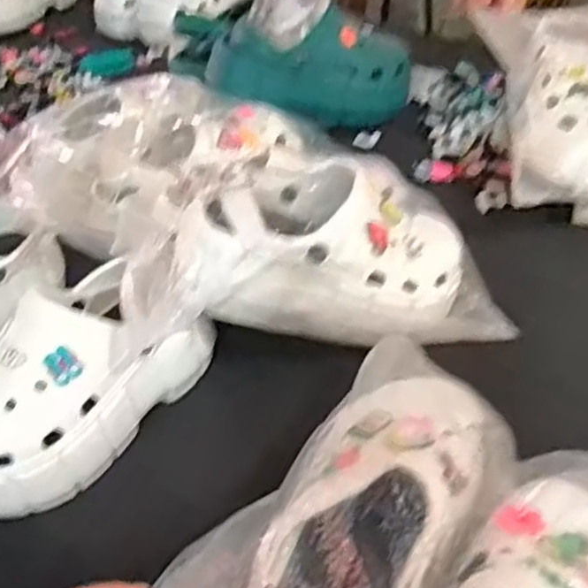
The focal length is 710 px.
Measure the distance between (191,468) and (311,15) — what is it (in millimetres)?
561

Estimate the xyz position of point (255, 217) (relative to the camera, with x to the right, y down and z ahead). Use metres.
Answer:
(-0.029, -0.054, 0.527)

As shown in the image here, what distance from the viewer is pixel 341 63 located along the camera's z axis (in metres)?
0.893

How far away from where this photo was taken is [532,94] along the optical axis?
79.2 cm

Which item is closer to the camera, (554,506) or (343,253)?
(554,506)

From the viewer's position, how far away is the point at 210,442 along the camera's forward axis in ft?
1.895

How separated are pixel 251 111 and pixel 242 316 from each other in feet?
1.114

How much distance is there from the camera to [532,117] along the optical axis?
762mm

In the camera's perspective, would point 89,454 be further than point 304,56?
No

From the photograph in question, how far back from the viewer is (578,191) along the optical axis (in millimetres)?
728

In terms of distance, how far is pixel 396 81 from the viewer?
93.0 centimetres

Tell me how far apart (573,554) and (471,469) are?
2.81 inches

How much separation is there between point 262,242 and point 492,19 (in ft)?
1.876

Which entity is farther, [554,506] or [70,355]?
[70,355]

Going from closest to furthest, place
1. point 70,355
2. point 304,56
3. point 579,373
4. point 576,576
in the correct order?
point 576,576
point 70,355
point 579,373
point 304,56

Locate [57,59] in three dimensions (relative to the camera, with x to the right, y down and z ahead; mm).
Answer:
(-375, -364, 1151)

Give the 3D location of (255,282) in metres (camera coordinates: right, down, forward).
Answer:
(-0.029, -0.007, 0.535)

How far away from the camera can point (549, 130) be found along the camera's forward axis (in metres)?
0.733

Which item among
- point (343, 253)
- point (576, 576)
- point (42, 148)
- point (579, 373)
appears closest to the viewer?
point (576, 576)

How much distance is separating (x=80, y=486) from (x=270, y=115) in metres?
0.482

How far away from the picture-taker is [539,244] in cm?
74.0

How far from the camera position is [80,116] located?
0.807 meters

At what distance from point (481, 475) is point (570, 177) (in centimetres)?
40.3
